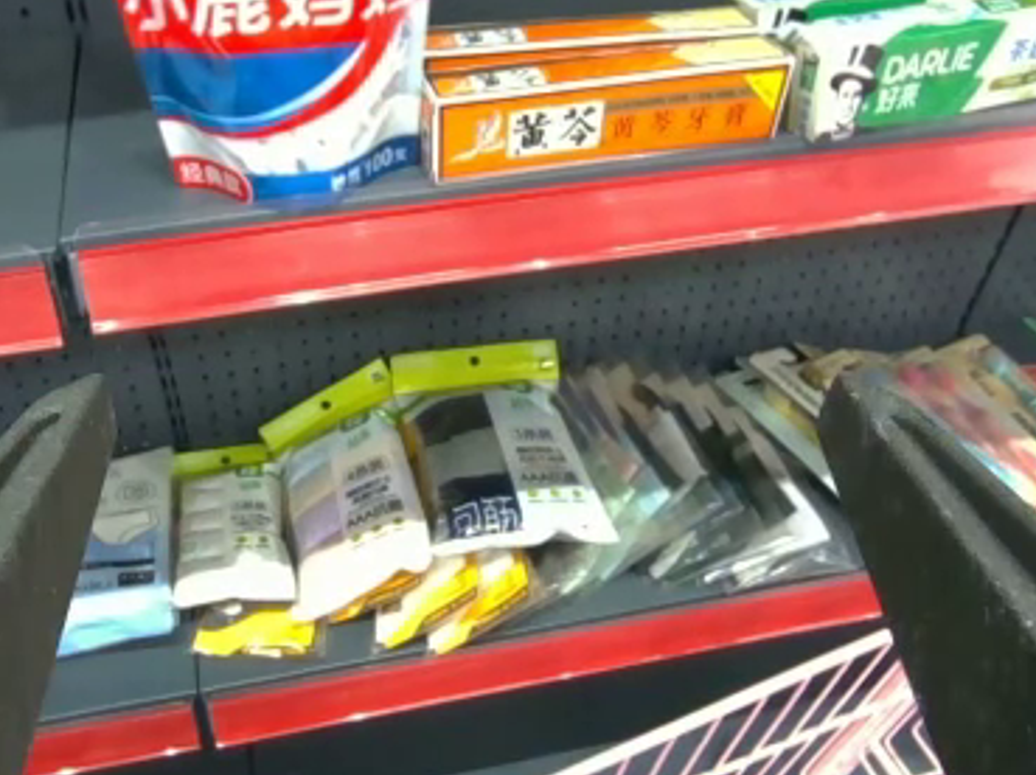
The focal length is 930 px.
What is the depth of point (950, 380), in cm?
96.0
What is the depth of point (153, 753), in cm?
72.4
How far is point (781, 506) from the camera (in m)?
0.81
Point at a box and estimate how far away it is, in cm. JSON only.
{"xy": [638, 102], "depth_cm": 45.5}
